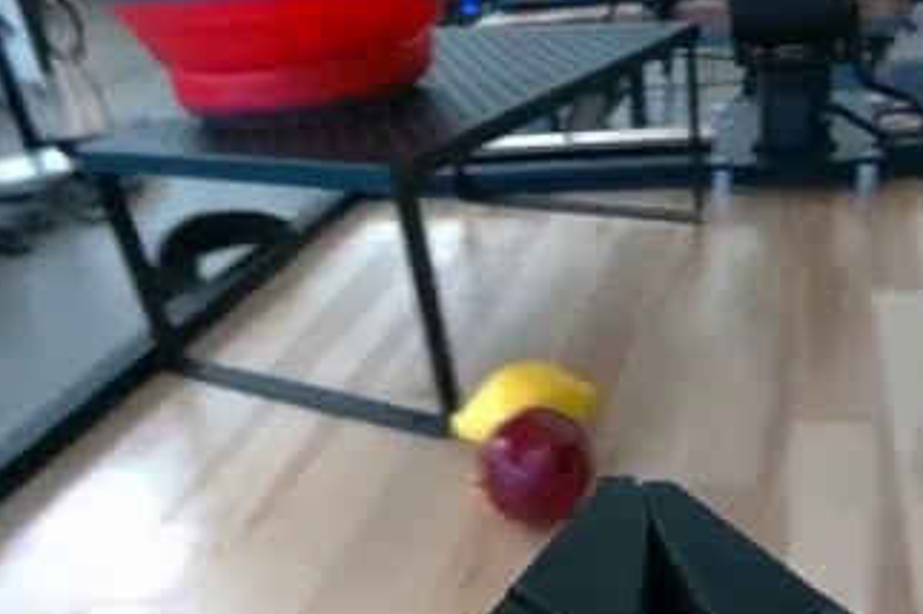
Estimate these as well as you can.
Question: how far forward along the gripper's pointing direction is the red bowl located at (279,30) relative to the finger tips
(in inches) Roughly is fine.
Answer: 14

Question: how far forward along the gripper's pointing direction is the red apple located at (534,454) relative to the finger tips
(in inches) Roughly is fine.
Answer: 9

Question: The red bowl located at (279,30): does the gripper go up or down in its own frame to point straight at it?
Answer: up

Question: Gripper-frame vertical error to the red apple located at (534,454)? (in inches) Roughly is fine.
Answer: 4 down

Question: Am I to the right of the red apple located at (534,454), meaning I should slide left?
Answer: Yes.

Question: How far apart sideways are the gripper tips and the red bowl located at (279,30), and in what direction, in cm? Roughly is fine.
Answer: 14 left

